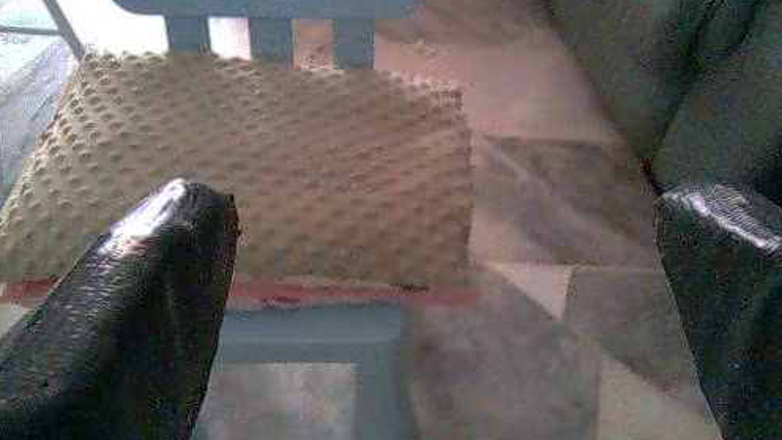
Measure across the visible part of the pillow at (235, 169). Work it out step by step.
Real size ≈ 41.7 cm
Endpoints: (24, 167), (470, 172)
Apparent size = √((470 − 24)² + (172 − 167)²) = 446 px
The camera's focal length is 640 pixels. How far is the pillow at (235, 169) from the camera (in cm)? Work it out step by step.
Depth = focal length × real size / apparent size = 640 × 41.7 / 446 = 59.8 cm
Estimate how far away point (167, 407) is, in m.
0.075
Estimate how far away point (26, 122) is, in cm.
121.4
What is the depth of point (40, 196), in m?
0.552
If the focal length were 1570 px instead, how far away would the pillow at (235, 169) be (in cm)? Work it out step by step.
Depth = focal length × real size / apparent size = 1570 × 41.7 / 446 = 146.8 cm
